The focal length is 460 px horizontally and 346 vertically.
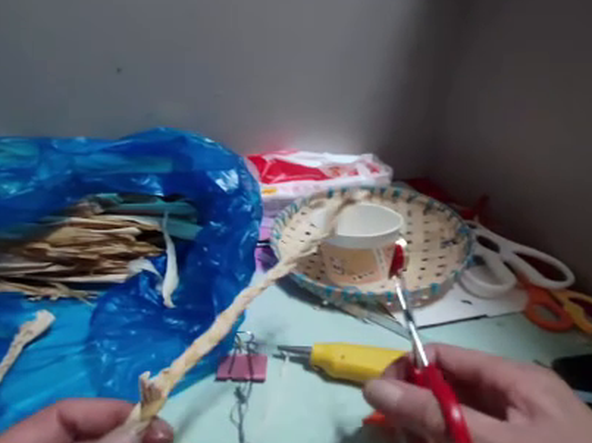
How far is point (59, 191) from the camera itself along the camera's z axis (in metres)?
0.359

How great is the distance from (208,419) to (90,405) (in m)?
0.134

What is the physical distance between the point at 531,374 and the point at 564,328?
7.59 inches

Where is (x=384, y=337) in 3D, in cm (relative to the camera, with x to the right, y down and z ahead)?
(6.6, 11.6, 35.8)

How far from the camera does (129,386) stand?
0.284 metres

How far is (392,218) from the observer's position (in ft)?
1.242

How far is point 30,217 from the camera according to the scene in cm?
35.9

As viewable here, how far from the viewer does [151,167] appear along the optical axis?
0.386 metres

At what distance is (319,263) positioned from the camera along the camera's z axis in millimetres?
435

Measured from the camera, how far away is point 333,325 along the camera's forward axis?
36.8 centimetres

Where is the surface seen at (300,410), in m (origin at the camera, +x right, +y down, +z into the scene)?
(0.002, 0.155, 0.291)

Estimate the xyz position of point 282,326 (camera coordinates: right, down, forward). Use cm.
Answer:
(-1.2, 10.9, 36.5)

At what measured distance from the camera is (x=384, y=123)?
576 mm

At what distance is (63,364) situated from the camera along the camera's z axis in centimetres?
31.2
